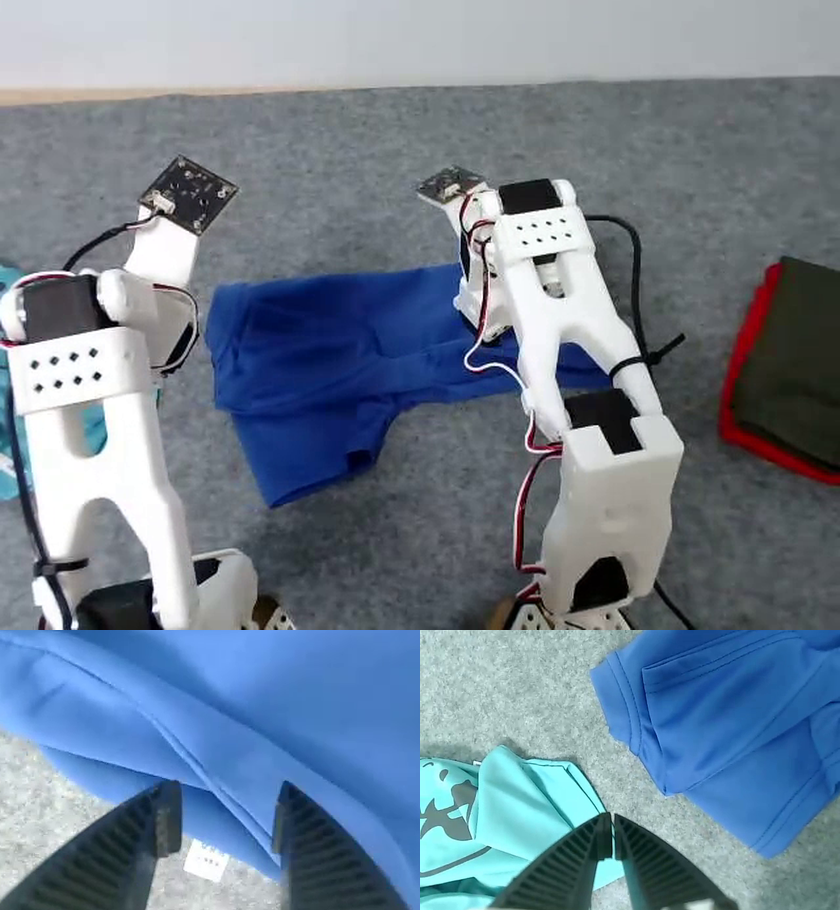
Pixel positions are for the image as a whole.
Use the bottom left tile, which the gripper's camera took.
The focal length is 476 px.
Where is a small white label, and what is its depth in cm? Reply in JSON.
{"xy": [207, 861], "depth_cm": 19.2}
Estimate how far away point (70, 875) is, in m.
0.092
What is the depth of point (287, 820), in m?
0.114
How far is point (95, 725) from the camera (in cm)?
14.6
